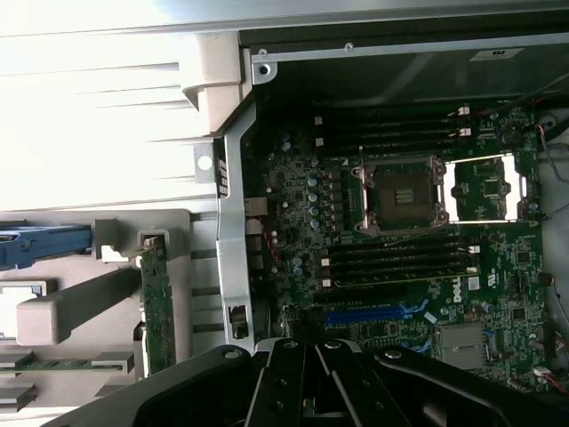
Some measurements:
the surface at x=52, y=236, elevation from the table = 97 mm
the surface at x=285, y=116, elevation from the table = 17 mm
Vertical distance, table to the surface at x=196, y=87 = 161 mm
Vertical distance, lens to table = 364 mm
